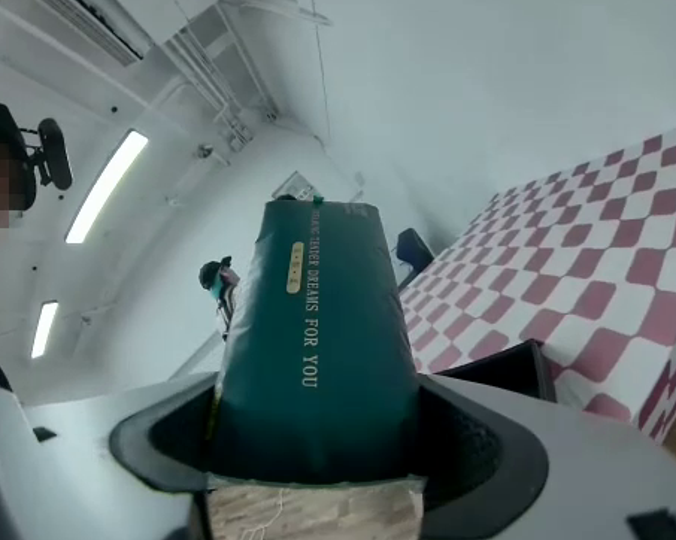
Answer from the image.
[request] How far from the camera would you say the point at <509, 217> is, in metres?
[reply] About 0.77 meters
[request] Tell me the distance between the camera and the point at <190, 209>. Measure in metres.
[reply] About 2.60 meters
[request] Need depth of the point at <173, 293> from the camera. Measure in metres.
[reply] About 2.70 meters
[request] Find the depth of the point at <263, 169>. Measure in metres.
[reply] About 2.60 meters
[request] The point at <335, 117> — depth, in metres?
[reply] About 1.75 meters
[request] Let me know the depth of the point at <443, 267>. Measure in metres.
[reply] About 0.93 meters
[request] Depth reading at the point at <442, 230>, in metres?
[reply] About 1.97 meters
